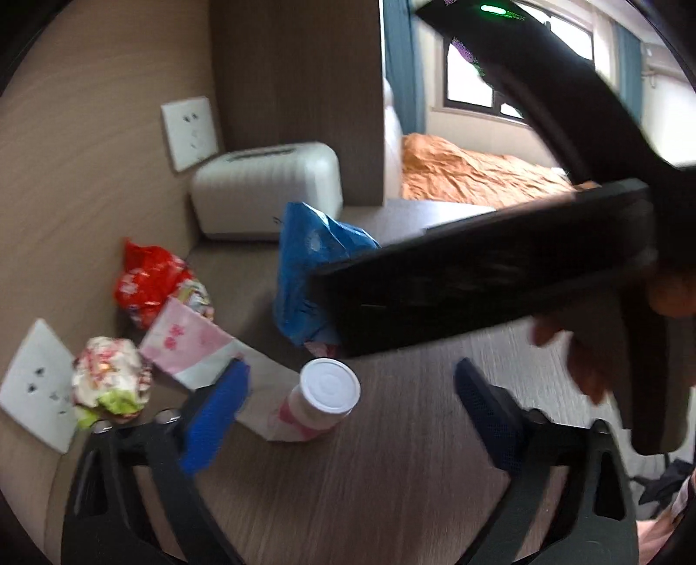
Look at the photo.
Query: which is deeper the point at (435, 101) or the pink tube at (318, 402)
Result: the point at (435, 101)
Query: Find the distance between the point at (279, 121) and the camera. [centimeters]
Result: 28.9 cm
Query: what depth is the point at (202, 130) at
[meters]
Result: 0.258 m
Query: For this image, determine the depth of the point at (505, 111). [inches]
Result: 67.2 in
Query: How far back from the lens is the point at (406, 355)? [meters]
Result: 0.178 m
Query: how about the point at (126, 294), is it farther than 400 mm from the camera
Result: nope
